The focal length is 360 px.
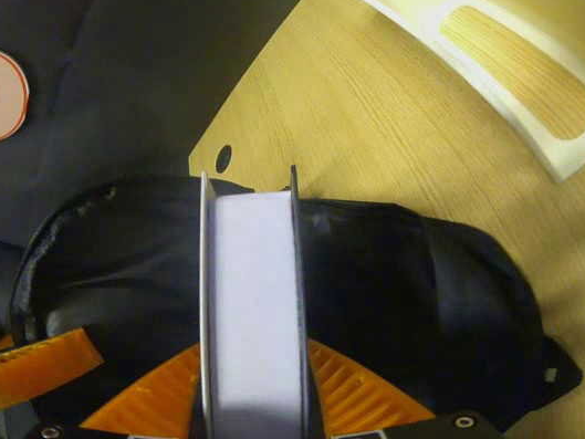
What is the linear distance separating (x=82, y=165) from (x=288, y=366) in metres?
0.764

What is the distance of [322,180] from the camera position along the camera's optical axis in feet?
1.302

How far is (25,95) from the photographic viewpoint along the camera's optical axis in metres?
0.459

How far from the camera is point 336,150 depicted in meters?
0.386

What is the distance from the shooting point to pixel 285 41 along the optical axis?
519 mm

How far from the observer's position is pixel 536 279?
7.48 inches

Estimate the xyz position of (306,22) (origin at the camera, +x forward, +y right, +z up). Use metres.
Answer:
(0.476, 0.033, 0.344)

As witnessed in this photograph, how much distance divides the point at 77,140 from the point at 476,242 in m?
0.713

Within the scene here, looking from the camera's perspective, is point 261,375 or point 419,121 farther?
point 419,121

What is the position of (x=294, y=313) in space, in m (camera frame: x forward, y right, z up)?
(0.118, 0.001, -0.037)

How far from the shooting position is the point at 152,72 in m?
0.535

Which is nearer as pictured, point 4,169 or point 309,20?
point 309,20

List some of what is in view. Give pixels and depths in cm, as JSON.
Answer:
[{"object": "white-paged book", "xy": [253, 324], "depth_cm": 11.6}]

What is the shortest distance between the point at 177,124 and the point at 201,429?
696mm

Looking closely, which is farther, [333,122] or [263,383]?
[333,122]

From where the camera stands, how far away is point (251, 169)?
1.778 ft

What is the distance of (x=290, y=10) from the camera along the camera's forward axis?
1.685ft

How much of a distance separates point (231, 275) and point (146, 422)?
0.211ft
